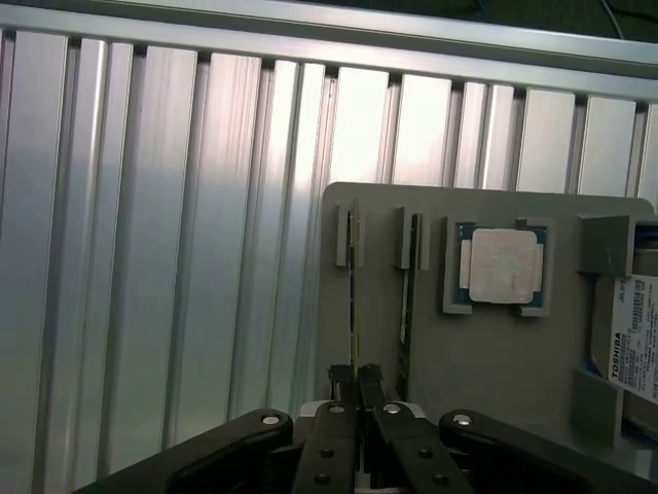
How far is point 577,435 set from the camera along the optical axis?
0.25 m

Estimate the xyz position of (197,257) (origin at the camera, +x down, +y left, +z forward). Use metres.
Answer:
(0.004, 0.081, 0.252)

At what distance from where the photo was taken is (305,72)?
25.1 cm

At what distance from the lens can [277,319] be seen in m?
0.25

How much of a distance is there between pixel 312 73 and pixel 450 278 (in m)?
0.15

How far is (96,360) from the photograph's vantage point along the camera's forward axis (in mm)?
252

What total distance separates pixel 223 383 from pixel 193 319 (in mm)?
44

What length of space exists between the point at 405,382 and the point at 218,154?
7.00 inches

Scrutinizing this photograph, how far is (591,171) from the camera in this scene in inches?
10.08

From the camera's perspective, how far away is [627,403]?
21.3 cm

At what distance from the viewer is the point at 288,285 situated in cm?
25.3

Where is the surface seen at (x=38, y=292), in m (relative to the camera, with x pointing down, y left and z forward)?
(0.025, 0.181, 0.250)

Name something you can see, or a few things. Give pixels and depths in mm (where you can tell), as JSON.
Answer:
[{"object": "ram", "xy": [355, 298]}, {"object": "CPU", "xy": [505, 267], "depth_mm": 236}]

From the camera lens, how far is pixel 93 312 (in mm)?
251

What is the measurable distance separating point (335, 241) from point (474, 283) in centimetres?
8.5
